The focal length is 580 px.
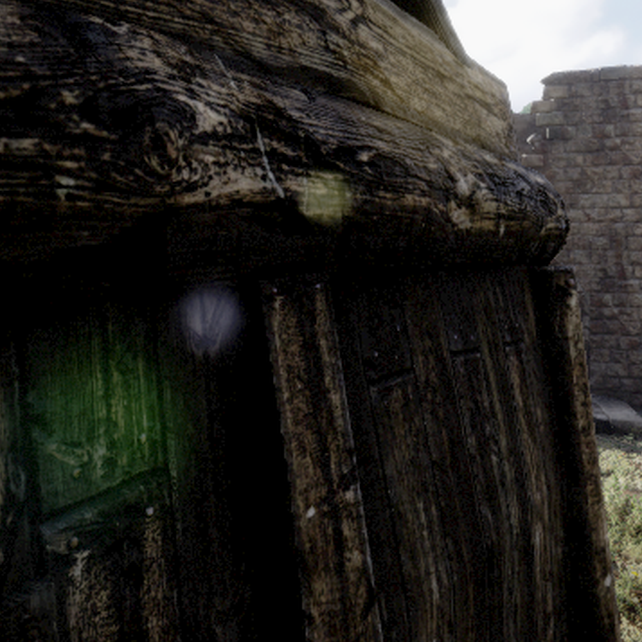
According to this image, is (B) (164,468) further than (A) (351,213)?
No

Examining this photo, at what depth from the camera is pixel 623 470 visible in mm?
12193

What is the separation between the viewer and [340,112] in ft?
4.53

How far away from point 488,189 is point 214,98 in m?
1.30

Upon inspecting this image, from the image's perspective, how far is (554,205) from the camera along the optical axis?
2709 mm

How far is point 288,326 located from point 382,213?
1.33ft

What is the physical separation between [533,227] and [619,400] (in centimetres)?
1734

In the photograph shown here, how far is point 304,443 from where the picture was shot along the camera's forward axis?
4.11 ft

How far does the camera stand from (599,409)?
17079 mm

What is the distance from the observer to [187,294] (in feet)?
3.54

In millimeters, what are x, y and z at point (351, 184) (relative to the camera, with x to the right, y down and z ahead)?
(68, -320, 1306)

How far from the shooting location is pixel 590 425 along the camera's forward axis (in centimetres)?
294

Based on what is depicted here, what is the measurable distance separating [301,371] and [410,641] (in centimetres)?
90

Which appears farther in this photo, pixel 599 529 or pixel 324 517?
pixel 599 529

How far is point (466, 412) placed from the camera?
6.71 ft

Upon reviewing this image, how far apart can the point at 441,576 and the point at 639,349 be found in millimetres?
18289

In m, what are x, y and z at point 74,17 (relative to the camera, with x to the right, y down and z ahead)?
(-0.40, -0.49, 0.84)

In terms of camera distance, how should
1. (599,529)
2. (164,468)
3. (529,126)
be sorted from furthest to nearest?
1. (529,126)
2. (599,529)
3. (164,468)

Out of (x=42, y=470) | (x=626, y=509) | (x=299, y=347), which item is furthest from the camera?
(x=626, y=509)

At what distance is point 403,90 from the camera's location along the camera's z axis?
176 centimetres

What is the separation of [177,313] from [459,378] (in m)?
1.23

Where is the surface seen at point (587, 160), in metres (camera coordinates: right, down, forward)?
(7.90, -4.87, 17.40)
